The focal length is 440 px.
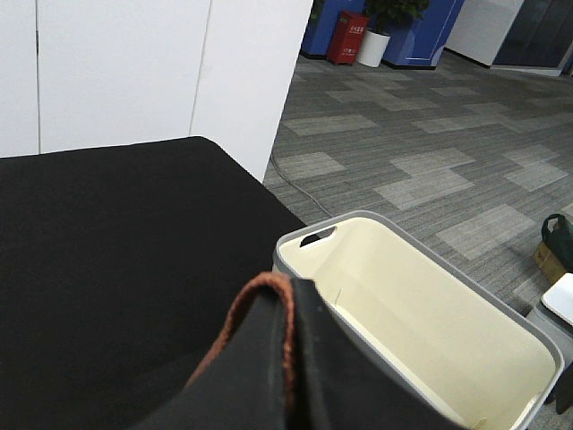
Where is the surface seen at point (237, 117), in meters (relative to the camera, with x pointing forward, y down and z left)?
(1.405, -0.246, 0.150)

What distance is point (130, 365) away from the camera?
63.9cm

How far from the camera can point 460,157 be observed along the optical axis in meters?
3.655

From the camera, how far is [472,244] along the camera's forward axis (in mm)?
2551

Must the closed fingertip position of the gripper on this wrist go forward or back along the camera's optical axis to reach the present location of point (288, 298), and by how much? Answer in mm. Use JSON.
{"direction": "back", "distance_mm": 18}

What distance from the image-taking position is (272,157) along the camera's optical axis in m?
2.859

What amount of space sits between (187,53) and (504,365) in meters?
0.980

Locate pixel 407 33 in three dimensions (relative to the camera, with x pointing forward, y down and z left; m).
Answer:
(5.479, -1.989, -1.513)

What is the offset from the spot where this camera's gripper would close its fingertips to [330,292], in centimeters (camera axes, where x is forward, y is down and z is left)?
(69.4, 14.7, -8.5)

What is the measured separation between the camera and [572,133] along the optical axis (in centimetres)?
502.2

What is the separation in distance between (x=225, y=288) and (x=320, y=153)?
2340 mm

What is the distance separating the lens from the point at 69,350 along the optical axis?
24.97 inches

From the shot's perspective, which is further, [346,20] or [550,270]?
[346,20]

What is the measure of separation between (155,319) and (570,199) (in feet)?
12.026

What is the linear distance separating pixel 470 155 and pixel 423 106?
1.084 m

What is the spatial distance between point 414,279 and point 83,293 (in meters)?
0.540

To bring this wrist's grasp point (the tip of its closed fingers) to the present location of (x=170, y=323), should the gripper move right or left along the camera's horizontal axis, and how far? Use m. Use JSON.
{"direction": "left", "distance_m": 0.184}

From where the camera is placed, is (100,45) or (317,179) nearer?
(100,45)

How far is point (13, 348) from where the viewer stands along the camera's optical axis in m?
0.616

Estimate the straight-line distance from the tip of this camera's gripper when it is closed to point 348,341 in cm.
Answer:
3.8

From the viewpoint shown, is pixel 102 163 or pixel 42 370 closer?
pixel 42 370

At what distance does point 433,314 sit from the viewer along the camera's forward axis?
0.714 meters

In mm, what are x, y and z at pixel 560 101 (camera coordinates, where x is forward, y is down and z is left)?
(6226, -1305, -3837)

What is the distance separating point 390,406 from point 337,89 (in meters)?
4.543

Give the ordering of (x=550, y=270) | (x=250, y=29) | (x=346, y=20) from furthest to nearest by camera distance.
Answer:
(x=346, y=20)
(x=550, y=270)
(x=250, y=29)

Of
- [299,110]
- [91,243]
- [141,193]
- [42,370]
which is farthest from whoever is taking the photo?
[299,110]

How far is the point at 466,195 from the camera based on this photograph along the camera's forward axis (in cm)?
306.8
